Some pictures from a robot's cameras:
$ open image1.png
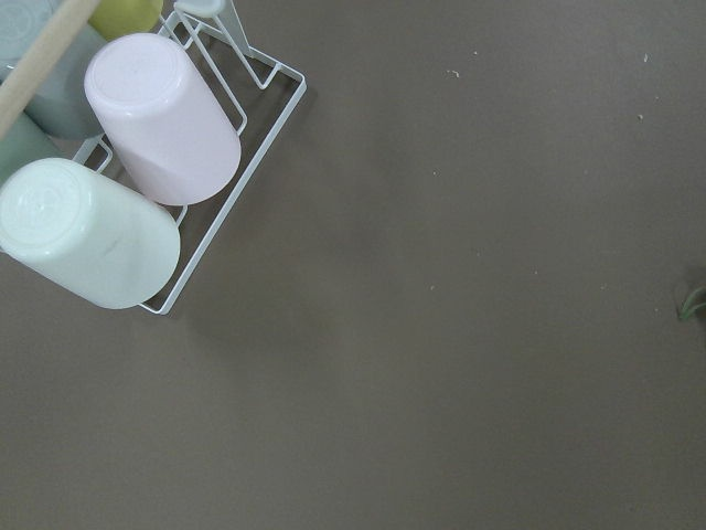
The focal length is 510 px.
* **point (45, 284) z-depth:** 40.5 centimetres
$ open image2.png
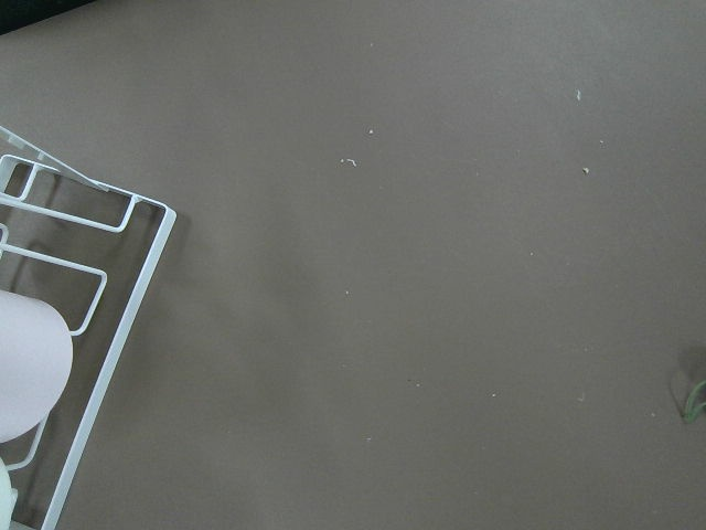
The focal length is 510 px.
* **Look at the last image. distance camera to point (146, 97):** 37.4 centimetres
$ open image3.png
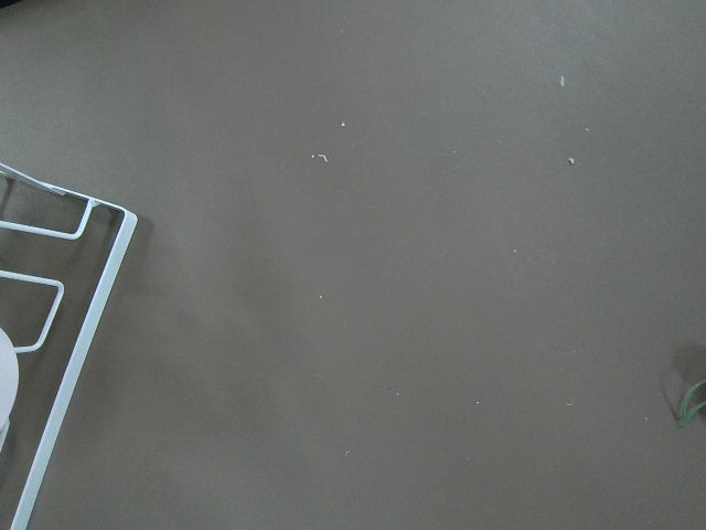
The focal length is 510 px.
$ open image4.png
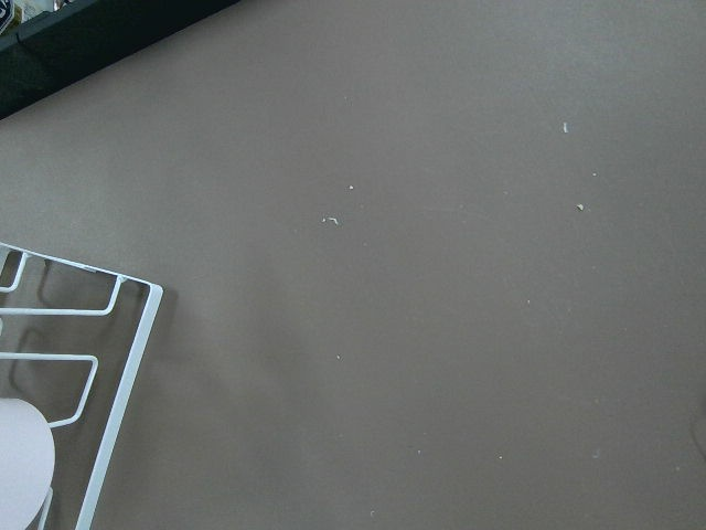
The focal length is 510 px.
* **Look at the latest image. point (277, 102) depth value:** 37.1 centimetres
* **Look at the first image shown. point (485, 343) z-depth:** 39.7 centimetres
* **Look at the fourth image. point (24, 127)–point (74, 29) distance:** 8.9 centimetres
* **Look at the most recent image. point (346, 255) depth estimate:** 34.1 centimetres
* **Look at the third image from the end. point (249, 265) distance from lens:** 34.8 centimetres
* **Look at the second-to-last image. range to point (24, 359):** 32.3 centimetres
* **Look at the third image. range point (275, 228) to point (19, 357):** 18.1 centimetres
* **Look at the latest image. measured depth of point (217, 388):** 33.5 centimetres
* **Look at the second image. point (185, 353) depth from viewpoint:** 34.0 centimetres
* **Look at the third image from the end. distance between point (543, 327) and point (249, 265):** 19.7 centimetres
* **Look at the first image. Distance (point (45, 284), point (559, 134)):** 43.4 centimetres
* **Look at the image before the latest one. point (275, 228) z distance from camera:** 32.9 centimetres
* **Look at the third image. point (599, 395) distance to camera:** 30.4 centimetres
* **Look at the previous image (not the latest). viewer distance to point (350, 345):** 31.5 centimetres
